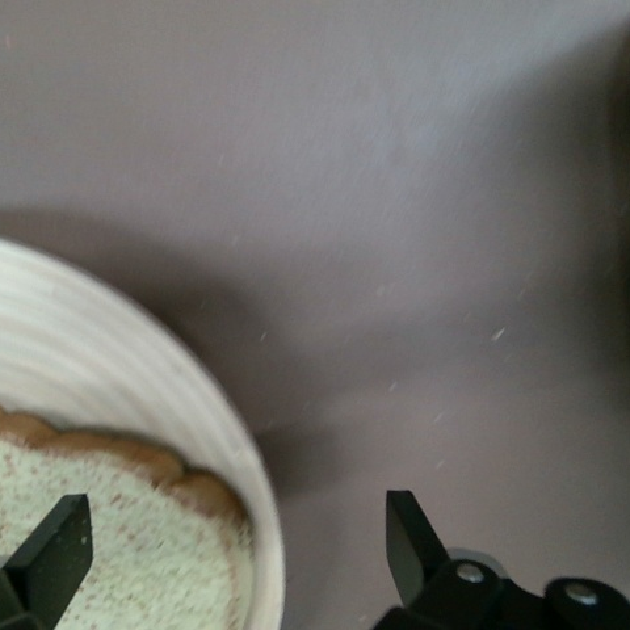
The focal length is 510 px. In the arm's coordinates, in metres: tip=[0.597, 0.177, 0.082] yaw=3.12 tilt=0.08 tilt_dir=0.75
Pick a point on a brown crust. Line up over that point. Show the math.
Brown crust: pixel (200, 491)
Going straight down, the gripper lands at: (250, 447)
Gap right in the picture ~ -0.021 m
Gap up in the picture ~ -0.016 m
Picture right, in the arm's axes = (cos(yaw), sin(yaw)) = (cos(3.12), sin(3.12)) = (-1.000, 0.022)
Picture up, in the arm's axes = (-sin(yaw), cos(yaw)) = (-0.022, -1.000)
Move = gap right * picture right + gap up * picture up = -0.021 * (-1.000, 0.022) + (-0.016) * (-0.022, -1.000) = (0.021, 0.016) m
Goal = tip + move = (0.597, 0.177) + (0.021, 0.016) = (0.618, 0.193) m
Length of the move = sqrt(0.021**2 + 0.016**2) = 0.026 m
Lined up already (within 0.02 m)? 0.026 >= 0.02, so no
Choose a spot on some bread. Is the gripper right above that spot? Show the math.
Bread: pixel (173, 565)
Going straight down, the gripper lands at: (250, 447)
Gap right in the picture ~ -0.032 m
Gap up in the picture ~ -0.050 m
Picture right, in the arm's axes = (cos(yaw), sin(yaw)) = (cos(3.12), sin(3.12)) = (-1.000, 0.022)
Picture up, in the arm's axes = (-sin(yaw), cos(yaw)) = (-0.022, -1.000)
Move = gap right * picture right + gap up * picture up = -0.032 * (-1.000, 0.022) + (-0.050) * (-0.022, -1.000) = (0.033, 0.049) m
Goal = tip + move = (0.597, 0.177) + (0.033, 0.049) = (0.630, 0.226) m
Length of the move = sqrt(0.033**2 + 0.049**2) = 0.059 m
Lined up (within 0.02 m)? 0.059 >= 0.02, so no
